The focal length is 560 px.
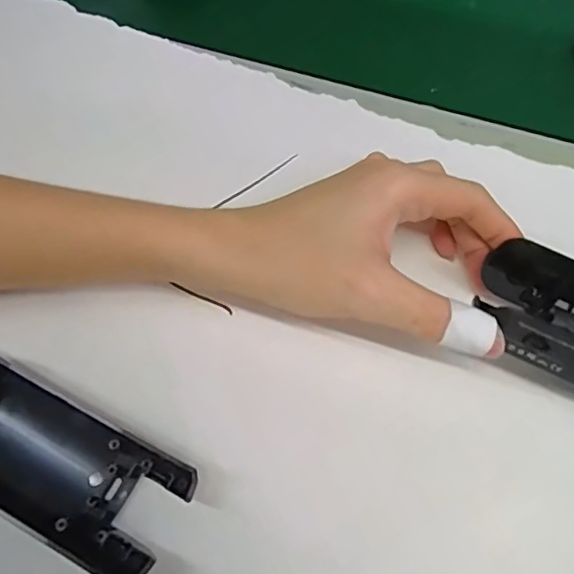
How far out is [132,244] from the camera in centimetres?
22.6

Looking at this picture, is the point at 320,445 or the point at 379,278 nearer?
the point at 379,278

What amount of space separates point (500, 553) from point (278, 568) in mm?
86

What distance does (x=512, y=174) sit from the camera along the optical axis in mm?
278

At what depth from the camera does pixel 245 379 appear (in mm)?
244

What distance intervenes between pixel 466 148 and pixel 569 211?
61mm

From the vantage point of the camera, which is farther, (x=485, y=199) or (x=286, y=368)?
(x=286, y=368)

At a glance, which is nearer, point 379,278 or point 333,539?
point 379,278

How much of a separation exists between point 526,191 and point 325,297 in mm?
138

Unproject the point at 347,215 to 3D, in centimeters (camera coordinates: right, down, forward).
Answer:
(2.3, -2.7, 20.9)

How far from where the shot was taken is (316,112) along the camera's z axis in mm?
292

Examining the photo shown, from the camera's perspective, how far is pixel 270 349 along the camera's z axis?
249 mm

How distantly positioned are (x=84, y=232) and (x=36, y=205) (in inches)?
0.90

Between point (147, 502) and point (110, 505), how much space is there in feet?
0.046

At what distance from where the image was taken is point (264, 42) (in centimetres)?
38.2

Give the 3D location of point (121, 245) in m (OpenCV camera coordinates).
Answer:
(-0.064, -0.017, 0.229)

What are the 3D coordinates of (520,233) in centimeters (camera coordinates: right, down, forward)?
(9.8, -2.3, 22.6)

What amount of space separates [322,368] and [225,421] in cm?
4.5

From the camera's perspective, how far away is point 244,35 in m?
0.384

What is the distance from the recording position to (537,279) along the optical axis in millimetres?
228

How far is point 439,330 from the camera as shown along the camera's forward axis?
200mm
